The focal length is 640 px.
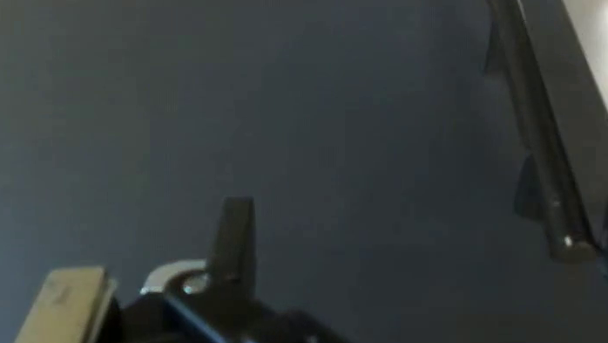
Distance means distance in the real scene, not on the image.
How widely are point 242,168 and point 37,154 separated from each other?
85 mm

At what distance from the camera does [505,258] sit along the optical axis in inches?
7.94

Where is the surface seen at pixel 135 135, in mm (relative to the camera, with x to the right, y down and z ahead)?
(-68, -15, 261)

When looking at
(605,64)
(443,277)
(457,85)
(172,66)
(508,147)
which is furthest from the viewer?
(605,64)

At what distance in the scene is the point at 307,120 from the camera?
26.0 centimetres

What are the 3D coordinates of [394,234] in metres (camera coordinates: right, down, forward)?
(0.030, 0.021, 0.213)

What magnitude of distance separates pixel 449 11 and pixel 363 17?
0.139 ft

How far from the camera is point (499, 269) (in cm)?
20.0

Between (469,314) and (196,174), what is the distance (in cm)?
11.2

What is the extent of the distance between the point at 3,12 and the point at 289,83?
0.573 ft

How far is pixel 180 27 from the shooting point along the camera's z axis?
321 millimetres

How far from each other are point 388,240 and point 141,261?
0.270ft

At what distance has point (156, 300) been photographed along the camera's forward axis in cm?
11.7

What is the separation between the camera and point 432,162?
236 millimetres

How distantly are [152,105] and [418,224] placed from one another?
12.9 cm

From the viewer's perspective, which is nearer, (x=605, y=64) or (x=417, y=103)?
(x=417, y=103)

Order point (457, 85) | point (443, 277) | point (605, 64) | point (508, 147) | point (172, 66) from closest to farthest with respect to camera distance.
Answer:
point (443, 277) → point (508, 147) → point (457, 85) → point (172, 66) → point (605, 64)

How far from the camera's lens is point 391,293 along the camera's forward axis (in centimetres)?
19.7

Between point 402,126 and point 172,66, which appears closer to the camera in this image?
point 402,126

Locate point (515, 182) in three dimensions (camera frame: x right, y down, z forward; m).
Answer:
(0.075, 0.004, 0.225)

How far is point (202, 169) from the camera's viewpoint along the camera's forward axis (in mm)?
244

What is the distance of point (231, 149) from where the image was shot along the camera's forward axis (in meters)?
0.25

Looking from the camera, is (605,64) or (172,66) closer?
(172,66)
